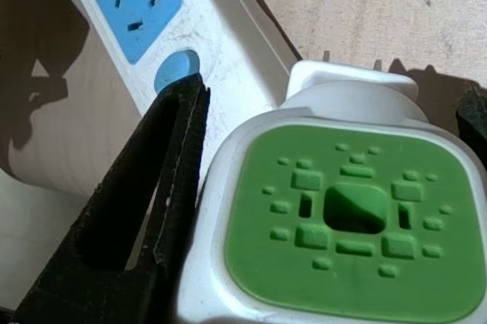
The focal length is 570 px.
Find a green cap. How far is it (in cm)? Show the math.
Location: (353, 224)
Edges: (231, 212), (481, 235)
Apparent span = √((481 − 231)² + (235 − 212)²) = 251 px
True span ≈ 3.5 cm
Distance = focal length × true span ÷ apparent span = 570 × 3.5 ÷ 251 = 7.9 cm
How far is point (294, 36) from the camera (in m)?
0.197
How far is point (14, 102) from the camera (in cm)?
31.7
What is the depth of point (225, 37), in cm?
17.5
